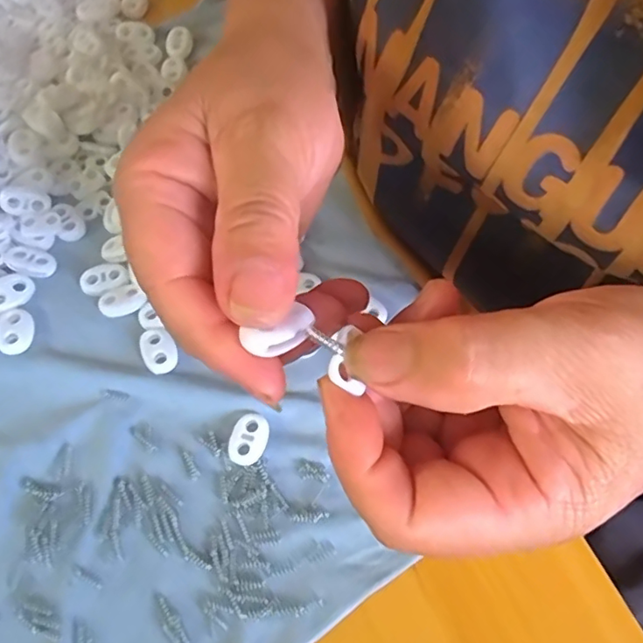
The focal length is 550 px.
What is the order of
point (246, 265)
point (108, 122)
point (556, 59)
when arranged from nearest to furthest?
1. point (246, 265)
2. point (556, 59)
3. point (108, 122)

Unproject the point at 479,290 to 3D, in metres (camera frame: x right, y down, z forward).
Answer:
(0.070, -0.014, 0.245)

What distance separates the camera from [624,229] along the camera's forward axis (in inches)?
7.48

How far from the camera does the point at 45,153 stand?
0.286 metres

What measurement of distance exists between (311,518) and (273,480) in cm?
2.2

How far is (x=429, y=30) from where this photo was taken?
0.630 ft

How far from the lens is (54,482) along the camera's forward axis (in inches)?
9.03

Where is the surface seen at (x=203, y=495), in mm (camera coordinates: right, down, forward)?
(-49, 72, 229)

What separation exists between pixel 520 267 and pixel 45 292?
21.8 cm

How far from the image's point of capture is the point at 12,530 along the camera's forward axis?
22.0 cm

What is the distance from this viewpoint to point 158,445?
0.237m

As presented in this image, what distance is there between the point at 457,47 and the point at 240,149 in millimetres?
89

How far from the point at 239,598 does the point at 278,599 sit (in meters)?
0.015

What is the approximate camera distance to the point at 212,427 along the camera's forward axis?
24.1 centimetres

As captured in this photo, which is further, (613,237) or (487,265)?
(487,265)

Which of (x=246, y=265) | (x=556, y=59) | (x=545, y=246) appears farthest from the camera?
(x=545, y=246)

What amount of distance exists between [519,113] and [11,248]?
0.232 m

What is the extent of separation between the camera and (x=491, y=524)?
0.129m

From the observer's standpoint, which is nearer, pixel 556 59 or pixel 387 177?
pixel 556 59

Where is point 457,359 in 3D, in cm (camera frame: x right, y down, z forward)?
(3.2, 0.9, 13.0)

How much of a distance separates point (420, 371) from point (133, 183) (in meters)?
0.094

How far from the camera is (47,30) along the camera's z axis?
32.5 cm
